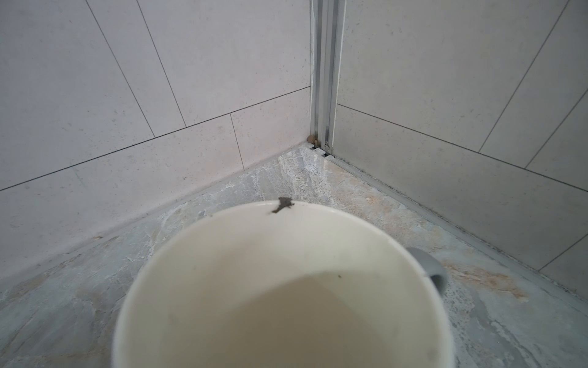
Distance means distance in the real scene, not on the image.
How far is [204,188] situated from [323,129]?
223 millimetres

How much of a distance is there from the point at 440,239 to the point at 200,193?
0.940 feet

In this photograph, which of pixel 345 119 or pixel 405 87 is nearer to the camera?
pixel 405 87

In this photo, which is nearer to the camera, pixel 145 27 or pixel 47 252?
pixel 145 27

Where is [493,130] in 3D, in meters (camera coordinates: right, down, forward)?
(0.207, -0.063, 0.202)

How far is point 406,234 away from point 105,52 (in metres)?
0.333

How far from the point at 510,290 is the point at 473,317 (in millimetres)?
44

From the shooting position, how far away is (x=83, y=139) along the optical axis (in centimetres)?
21.3

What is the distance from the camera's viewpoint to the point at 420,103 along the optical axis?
245 mm

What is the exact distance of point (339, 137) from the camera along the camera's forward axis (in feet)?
1.215

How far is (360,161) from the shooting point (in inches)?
14.04

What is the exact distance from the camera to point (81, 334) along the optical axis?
16.8 cm

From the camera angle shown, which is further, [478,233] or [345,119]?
[345,119]

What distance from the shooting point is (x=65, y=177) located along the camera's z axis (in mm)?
218

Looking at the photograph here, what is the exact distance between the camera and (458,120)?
22.1 cm

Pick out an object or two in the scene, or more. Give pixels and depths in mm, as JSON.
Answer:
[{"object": "mug", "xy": [283, 302], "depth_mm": 104}]

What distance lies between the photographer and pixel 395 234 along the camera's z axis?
20.8 centimetres

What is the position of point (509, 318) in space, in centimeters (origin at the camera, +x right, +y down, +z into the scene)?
(16.7, 8.2, 15.1)
